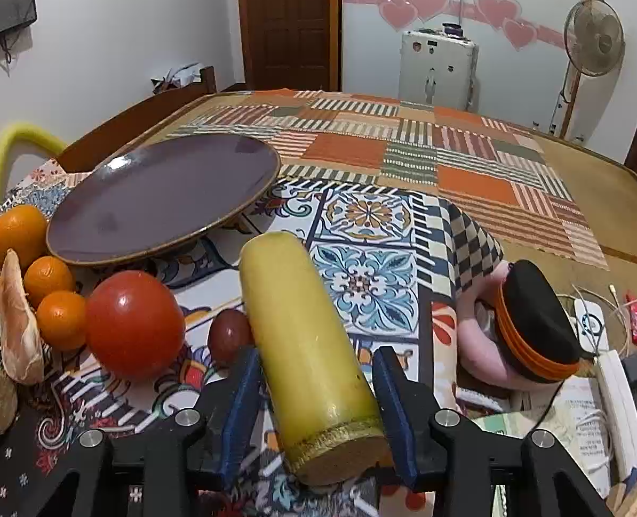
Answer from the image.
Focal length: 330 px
**The dark plum @ column 229, row 331 is how far from the camera in millimeters? Roughly is fine. Leave out the unit.**
137

**Is the pink toy @ column 488, row 360 nearer to the camera than the plate @ column 164, row 200, or the other way round?**
plate

**The tomato @ column 134, row 323: more than 200 mm from the lens or not? True or false?**
false

**what is distance of the point at column 439, row 367 to the camera
Answer in millimeters. Roughly is fine. Leave out the unit.**
137

**How far back from the lens is the point at column 502, row 263 in millimeters? Roughly is fine. Leave out the unit.**
341

**Report the depth value at the point at column 200, row 169. Answer in millimeters. Roughly is fine. Leave out the unit.**
265

**Need depth of the point at column 388, row 35 from the camera. Answer in millimeters. Roughly is fine. Leave out the unit.**
1599

**dist the pink toy @ column 488, row 360 to the plate @ column 164, row 200 in millimeters? Roughly is fine. Leave out the unit.**
337

